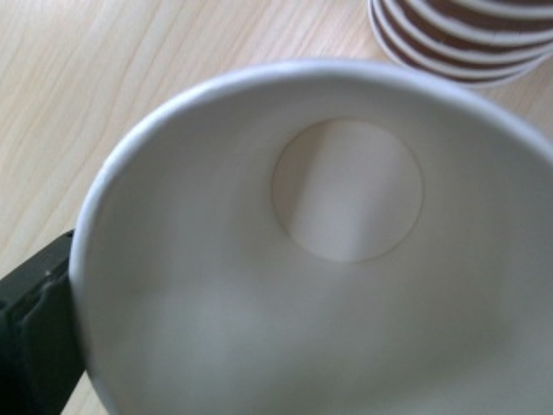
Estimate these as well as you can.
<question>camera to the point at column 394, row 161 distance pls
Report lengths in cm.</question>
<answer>approximately 13 centimeters</answer>
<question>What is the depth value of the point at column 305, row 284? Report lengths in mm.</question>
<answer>approximately 133 millimeters</answer>
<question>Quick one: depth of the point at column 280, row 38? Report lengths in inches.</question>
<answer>approximately 7 inches</answer>
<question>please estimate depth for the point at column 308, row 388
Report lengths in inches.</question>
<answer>approximately 4 inches</answer>
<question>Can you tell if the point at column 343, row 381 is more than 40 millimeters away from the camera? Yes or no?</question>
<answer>yes</answer>
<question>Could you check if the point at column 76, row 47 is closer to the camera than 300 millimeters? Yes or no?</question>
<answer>yes</answer>
